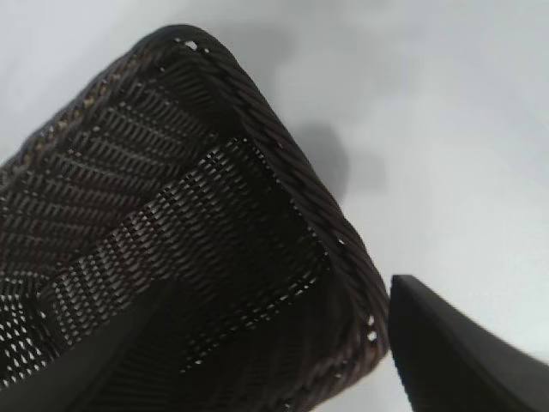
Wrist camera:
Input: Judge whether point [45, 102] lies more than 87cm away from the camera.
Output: no
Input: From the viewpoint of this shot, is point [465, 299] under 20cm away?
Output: no
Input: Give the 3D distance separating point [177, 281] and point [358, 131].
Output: Just about 18.6cm.
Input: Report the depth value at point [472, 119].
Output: I'd estimate 30.9cm.
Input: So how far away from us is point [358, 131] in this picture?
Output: 33.3cm.
